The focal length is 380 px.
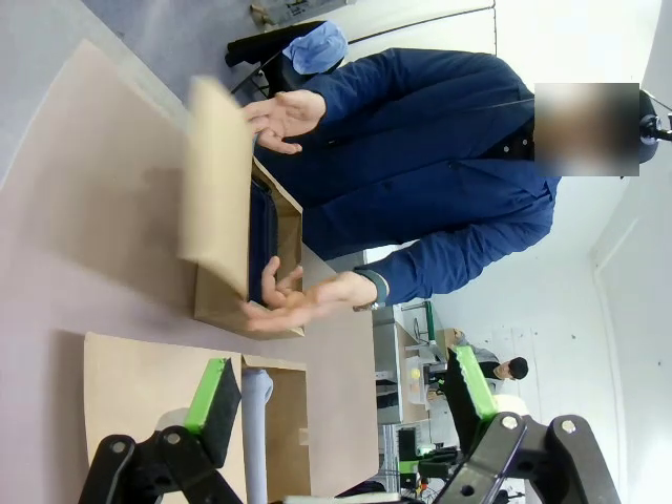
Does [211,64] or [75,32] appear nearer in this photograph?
[75,32]

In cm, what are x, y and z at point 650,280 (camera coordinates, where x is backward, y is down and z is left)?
(-251.0, 20.2, -275.1)

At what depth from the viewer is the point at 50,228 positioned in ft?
1.00

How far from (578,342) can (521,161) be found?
340.1cm

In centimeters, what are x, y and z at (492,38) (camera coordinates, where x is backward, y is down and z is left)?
(-227.6, -159.1, -113.9)

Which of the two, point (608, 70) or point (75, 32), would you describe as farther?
point (608, 70)

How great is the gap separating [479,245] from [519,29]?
7.594 ft

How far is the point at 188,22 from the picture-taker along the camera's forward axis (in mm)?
1813

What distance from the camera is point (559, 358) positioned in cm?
319.1

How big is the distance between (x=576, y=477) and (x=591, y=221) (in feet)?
13.49

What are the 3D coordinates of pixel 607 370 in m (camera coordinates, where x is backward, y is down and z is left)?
(-2.899, 1.085, -2.621)

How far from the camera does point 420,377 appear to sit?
2.57m

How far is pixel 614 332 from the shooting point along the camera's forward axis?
3.04 meters

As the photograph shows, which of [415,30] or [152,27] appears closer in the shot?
[152,27]

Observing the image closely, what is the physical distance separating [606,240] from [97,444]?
14.239ft

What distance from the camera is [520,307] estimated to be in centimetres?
366.0

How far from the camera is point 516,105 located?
63.6 cm

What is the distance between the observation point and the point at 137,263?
0.41m

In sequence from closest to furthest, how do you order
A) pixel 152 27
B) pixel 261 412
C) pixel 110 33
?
pixel 261 412
pixel 110 33
pixel 152 27

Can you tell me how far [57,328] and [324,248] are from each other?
69.7cm

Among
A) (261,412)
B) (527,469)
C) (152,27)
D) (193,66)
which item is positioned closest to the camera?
(527,469)

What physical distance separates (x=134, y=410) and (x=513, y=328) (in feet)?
12.72

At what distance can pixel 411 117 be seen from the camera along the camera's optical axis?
71.9 cm
